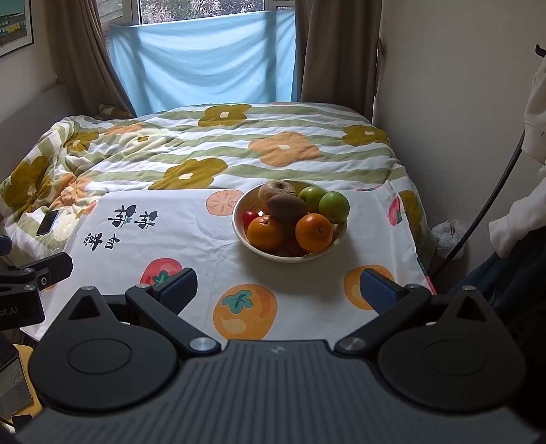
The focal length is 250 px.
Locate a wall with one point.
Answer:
[444, 102]

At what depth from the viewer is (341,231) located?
1.359 feet

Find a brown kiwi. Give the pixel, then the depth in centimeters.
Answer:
[287, 207], 39.7 centimeters

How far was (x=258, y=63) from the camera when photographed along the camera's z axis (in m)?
1.491

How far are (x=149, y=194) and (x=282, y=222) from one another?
0.342m

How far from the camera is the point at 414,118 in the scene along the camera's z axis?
1.045 meters

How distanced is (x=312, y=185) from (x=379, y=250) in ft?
0.606

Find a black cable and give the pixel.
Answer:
(488, 203)

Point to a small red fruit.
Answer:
(250, 216)

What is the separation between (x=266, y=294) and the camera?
1.208 ft

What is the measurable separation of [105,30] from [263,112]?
1.364 m

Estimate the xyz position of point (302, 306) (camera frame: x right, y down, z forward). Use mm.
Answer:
(39, 140, 353)

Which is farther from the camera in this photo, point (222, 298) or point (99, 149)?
point (99, 149)

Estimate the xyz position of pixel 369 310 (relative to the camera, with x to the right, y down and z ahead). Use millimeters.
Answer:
(140, 150, 343)

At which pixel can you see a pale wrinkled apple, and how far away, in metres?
(273, 190), 0.437 metres

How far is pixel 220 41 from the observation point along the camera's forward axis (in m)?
1.362

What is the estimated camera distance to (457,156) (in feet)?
2.552

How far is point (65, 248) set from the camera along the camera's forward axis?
0.393 meters

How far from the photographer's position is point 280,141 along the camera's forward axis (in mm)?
1075

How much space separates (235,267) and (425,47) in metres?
1.174

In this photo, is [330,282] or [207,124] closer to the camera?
[330,282]

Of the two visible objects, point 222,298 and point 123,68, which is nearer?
point 222,298
